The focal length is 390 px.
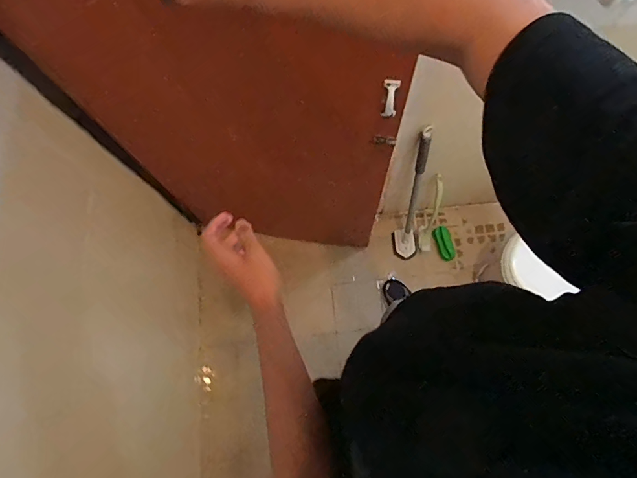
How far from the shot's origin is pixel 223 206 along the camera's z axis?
1669 millimetres

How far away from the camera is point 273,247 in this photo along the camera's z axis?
1.692 meters

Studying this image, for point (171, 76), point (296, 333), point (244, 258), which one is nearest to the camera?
point (244, 258)

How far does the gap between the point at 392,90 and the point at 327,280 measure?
117.4cm

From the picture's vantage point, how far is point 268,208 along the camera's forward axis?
5.457 ft

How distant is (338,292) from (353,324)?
0.157 metres

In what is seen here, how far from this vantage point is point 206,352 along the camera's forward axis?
1.657 meters

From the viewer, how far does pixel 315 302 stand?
1736mm

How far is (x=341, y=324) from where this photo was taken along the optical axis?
175.0cm

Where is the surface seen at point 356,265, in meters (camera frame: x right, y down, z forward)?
(0.176, 0.124, 1.762)

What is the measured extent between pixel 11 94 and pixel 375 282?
4.479 feet

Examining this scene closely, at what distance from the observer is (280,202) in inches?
63.66

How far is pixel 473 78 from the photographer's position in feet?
1.143

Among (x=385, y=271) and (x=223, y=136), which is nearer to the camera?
(x=223, y=136)

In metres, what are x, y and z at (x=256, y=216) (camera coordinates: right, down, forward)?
(-0.269, -0.099, 1.734)

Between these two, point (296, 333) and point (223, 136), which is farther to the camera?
point (296, 333)

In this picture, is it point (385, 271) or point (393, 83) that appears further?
point (385, 271)

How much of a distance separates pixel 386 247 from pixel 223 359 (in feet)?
2.791

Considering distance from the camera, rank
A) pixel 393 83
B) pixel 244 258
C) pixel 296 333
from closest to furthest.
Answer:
pixel 244 258 < pixel 393 83 < pixel 296 333

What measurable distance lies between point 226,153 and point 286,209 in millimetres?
318

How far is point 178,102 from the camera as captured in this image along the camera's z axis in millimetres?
1489

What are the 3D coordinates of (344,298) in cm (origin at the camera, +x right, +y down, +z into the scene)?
(12.0, 27.2, 175.7)

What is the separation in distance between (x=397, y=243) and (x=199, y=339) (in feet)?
3.021
